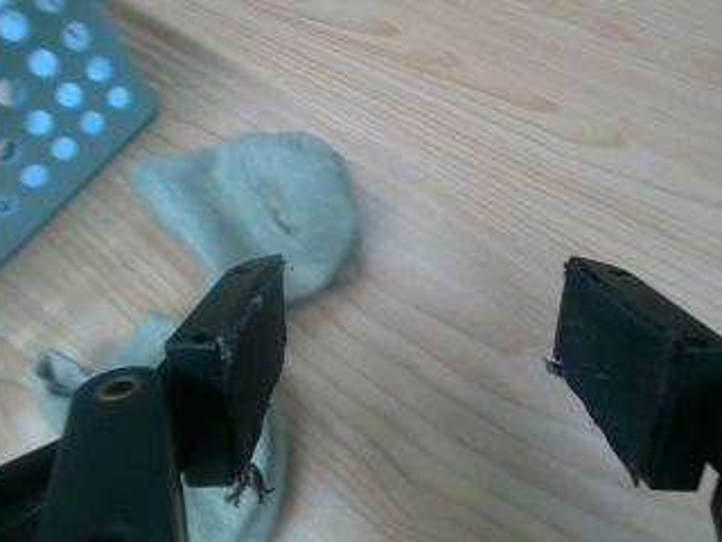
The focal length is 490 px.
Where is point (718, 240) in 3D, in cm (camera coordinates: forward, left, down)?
(18.5, -13.9, -1.2)

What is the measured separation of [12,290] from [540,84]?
239mm

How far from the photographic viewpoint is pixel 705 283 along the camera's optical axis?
178 millimetres

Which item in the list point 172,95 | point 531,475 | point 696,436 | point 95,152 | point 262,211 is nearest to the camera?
point 696,436

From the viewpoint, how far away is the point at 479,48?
0.760 feet

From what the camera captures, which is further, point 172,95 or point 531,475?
point 172,95

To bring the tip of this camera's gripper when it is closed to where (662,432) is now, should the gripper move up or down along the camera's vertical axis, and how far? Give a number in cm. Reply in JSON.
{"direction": "down", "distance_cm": 1.7}

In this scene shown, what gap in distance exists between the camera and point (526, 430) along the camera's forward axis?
0.531 feet

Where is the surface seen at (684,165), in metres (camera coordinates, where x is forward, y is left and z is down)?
(0.199, -0.135, -0.044)

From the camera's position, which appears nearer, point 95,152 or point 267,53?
point 95,152

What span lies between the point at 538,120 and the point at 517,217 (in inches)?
2.00

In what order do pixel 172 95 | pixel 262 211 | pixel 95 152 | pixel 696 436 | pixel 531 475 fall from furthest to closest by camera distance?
1. pixel 172 95
2. pixel 95 152
3. pixel 262 211
4. pixel 531 475
5. pixel 696 436

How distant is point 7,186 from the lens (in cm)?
18.2

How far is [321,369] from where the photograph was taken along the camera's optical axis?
174 mm

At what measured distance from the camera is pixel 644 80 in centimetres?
21.8

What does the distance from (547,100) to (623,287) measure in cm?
16.1

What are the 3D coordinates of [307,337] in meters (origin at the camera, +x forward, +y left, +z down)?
(0.179, 0.019, 0.024)

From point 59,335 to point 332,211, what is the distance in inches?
4.48

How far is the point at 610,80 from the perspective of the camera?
8.64 inches

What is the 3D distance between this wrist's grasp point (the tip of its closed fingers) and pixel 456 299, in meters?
0.074

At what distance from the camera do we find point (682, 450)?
70 millimetres

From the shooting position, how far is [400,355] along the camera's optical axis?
0.175m

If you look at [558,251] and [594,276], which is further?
[558,251]

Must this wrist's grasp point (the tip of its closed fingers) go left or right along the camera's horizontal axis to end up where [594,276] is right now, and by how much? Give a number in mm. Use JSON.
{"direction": "right", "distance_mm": 31}

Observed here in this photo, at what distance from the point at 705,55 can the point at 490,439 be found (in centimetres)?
20.5

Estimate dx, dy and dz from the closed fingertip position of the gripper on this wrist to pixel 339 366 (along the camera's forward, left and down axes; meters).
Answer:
(0.062, 0.019, 0.028)

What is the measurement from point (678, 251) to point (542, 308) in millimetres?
59
